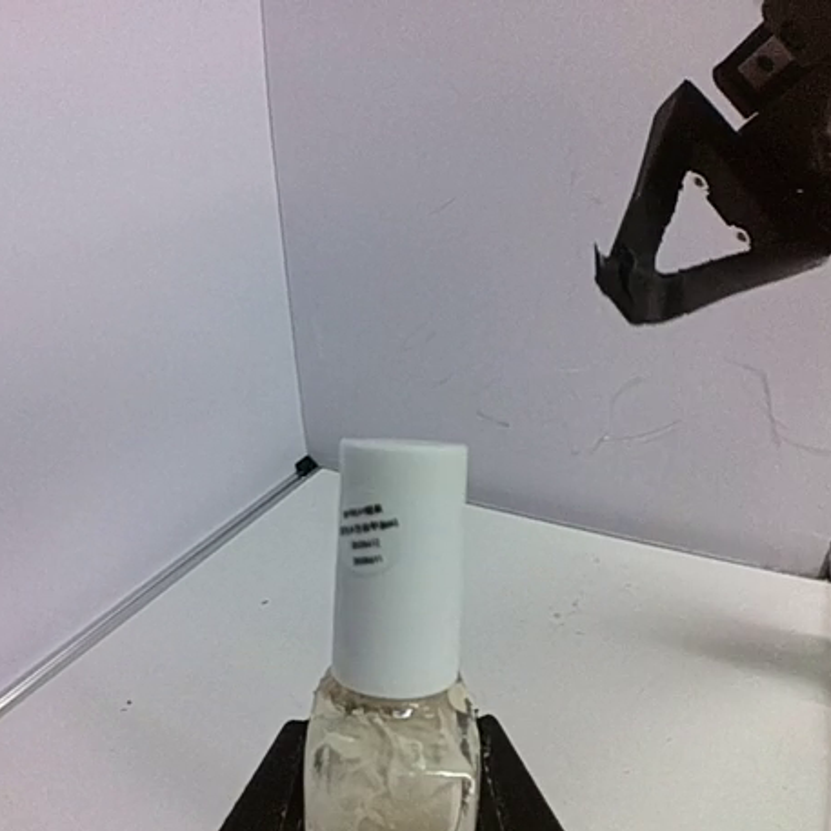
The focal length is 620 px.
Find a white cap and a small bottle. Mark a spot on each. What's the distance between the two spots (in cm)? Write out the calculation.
White cap: pixel (404, 490), depth: about 7.1 cm
Small bottle: pixel (393, 737), depth: about 7.0 cm
Gap in the image plane: about 3.1 cm
Depth gap = 7.1 - 7.0 = 0.1 cm
Total distance = sqrt(gap in the image plane^2 + depth gap^2) = sqrt(3.1^2 + 0.1^2) = 3.1 cm
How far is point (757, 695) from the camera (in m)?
0.456
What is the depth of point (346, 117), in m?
0.697
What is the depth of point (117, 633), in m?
0.597
